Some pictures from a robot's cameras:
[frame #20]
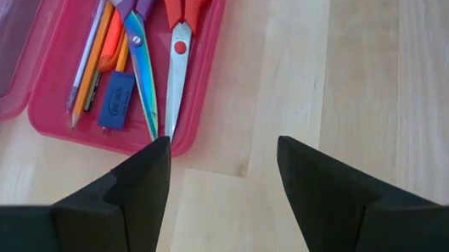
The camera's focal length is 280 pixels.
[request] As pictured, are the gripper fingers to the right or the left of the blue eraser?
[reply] right
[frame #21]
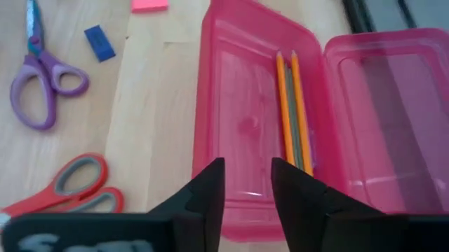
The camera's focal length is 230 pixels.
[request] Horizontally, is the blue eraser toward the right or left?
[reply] left
